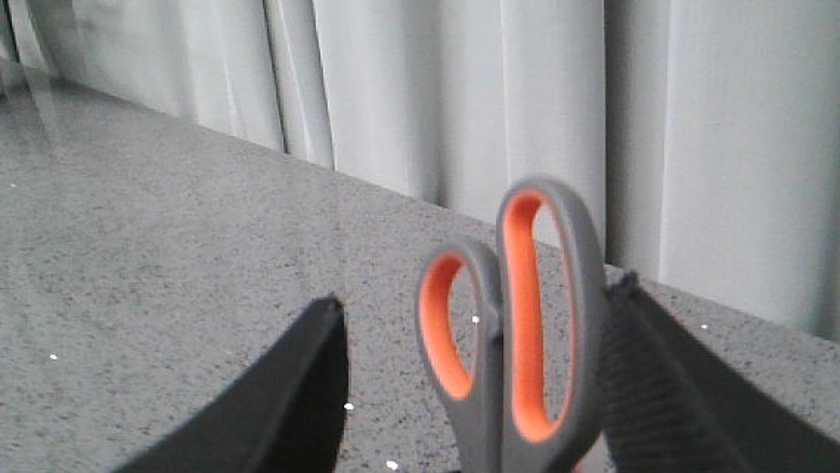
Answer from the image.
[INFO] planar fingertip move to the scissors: Right: 0.010 m / down: 0.063 m
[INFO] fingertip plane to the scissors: 0.043 m
